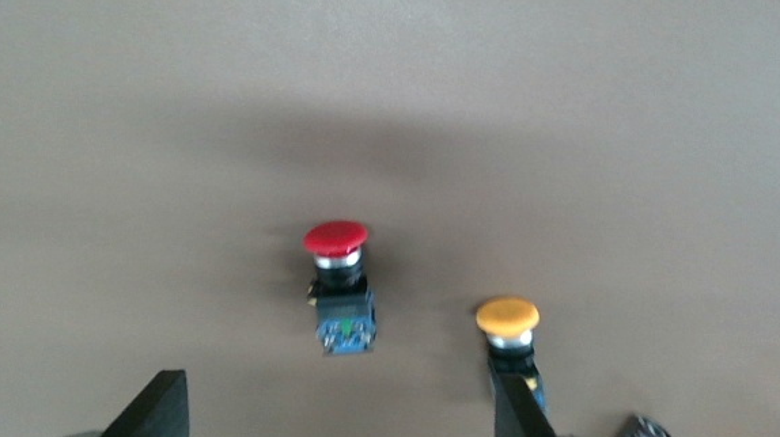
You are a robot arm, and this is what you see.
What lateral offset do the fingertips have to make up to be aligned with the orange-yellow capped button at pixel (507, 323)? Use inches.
right 3.5
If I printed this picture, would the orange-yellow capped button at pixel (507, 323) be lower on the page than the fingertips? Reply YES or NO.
NO.
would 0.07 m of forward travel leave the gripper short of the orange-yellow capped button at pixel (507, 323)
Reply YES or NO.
YES.
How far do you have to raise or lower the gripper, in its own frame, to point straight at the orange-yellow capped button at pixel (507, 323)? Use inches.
down 1.5
